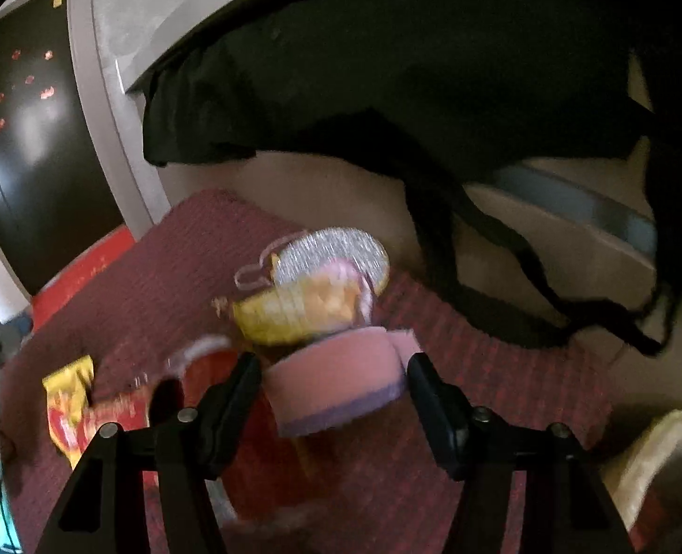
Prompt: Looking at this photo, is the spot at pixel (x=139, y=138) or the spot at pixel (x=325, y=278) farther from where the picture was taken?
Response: The spot at pixel (x=139, y=138).

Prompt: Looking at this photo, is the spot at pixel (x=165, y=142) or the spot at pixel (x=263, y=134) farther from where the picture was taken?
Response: The spot at pixel (x=165, y=142).

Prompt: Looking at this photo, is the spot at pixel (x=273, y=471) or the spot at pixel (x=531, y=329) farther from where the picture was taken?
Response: The spot at pixel (x=531, y=329).

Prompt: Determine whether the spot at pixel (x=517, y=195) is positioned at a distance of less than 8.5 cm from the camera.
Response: Nope.

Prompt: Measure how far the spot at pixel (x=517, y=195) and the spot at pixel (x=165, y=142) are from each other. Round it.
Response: 47 cm.

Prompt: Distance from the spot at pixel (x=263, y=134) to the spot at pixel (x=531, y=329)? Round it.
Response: 31 cm.

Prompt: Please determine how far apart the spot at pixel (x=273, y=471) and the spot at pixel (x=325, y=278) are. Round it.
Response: 13 cm.

